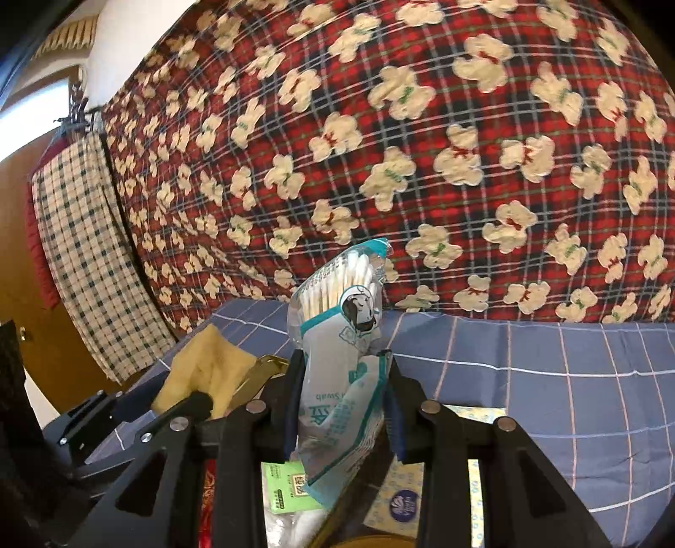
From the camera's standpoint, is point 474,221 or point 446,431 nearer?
point 446,431

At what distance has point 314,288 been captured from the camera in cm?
13.1

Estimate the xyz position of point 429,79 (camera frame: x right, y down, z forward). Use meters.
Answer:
(0.097, -0.232, 0.203)

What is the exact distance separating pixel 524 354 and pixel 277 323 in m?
0.428

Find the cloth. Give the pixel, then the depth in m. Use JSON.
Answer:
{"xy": [206, 361], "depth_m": 0.137}

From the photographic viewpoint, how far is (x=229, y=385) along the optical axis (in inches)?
5.47

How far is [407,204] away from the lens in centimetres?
31.0

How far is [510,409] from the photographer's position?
0.221m

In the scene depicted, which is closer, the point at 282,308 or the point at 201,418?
the point at 201,418

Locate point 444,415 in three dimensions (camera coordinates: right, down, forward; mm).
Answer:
(33, 40, 72)

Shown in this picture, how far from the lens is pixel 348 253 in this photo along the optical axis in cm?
13.5

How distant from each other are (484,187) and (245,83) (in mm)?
387

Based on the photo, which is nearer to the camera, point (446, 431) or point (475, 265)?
point (446, 431)

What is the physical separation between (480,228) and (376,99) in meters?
0.204

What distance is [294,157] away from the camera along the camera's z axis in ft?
1.079

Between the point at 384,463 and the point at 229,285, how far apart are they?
0.597 m

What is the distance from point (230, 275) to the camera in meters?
0.614

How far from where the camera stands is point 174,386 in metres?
0.121
